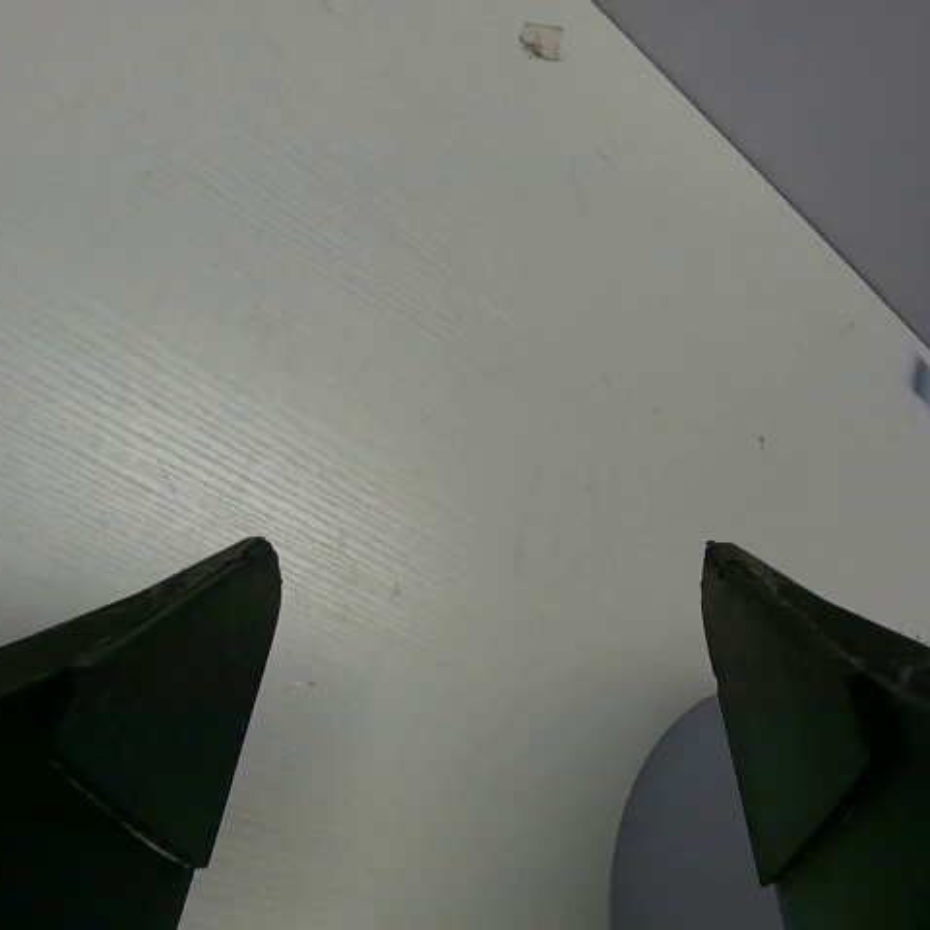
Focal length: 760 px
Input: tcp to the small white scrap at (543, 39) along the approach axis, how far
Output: 36.2 centimeters
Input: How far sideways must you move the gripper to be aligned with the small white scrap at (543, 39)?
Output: right 1.9 centimeters
